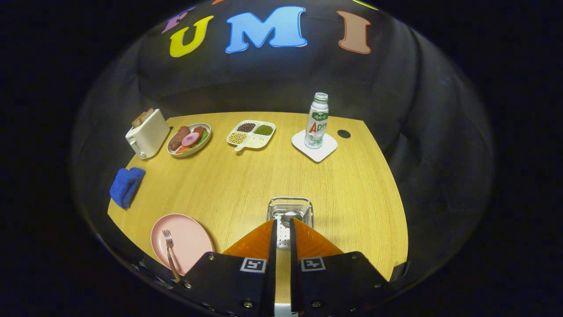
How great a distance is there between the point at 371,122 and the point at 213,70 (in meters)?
0.838

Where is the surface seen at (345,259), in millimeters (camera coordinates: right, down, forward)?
(34, 63, 60)

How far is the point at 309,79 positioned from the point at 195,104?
2.091 feet

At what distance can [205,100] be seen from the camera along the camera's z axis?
62.5 cm

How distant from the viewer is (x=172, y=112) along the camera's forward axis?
0.686 meters

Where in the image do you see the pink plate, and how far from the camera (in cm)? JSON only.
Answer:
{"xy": [184, 237], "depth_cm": 23.7}

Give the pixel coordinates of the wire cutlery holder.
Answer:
(290, 208)

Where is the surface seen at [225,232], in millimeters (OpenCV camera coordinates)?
(-135, 175, 271)

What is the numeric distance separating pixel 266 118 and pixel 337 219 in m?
0.551

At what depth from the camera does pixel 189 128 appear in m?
0.548

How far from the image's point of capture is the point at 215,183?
366 millimetres

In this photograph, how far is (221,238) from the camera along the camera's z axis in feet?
0.845

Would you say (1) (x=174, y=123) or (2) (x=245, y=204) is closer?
(2) (x=245, y=204)

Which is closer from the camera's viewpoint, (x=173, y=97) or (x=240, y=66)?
(x=240, y=66)

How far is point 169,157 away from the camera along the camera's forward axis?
0.441 meters

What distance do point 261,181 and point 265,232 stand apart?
0.882 ft

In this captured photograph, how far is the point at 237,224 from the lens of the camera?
286 mm

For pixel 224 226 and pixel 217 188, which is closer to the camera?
pixel 224 226

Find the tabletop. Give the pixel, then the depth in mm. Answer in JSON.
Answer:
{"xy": [264, 176], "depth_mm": 388}

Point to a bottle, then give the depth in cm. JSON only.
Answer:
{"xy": [317, 119], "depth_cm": 37.3}

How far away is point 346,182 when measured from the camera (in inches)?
14.27
